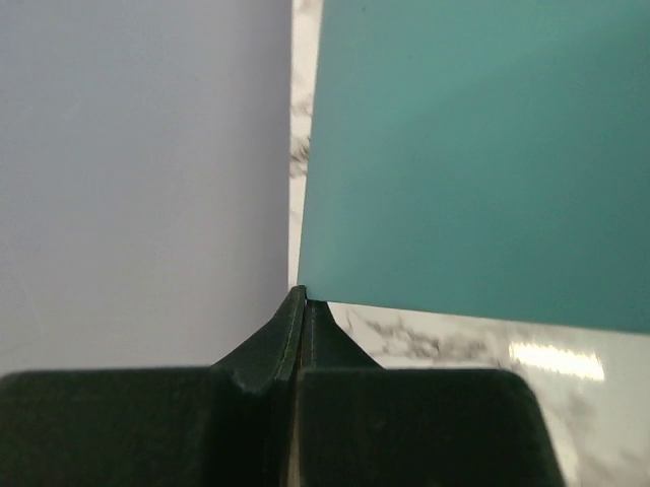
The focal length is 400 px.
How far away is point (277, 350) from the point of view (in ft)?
0.29

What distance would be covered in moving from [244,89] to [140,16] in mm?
85

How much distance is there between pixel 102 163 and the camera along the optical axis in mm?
245

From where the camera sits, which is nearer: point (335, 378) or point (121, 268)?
point (335, 378)

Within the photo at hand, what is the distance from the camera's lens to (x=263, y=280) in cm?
34.9

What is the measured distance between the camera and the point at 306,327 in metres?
0.10

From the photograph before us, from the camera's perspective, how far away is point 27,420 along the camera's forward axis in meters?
0.03

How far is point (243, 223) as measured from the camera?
328mm

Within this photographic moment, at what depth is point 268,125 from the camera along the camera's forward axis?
33.2 cm

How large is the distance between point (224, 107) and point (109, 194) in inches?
4.29

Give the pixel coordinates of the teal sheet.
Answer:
(477,151)

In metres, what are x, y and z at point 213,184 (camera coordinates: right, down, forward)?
(-0.087, -0.049, 0.304)

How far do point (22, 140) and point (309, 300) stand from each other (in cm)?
19.6

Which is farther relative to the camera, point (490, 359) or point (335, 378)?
point (490, 359)

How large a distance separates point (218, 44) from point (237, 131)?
0.06 m

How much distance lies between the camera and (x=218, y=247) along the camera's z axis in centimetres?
31.4

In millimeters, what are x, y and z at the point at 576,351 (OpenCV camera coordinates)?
(125, 52, 197)

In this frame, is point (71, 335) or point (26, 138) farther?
point (71, 335)
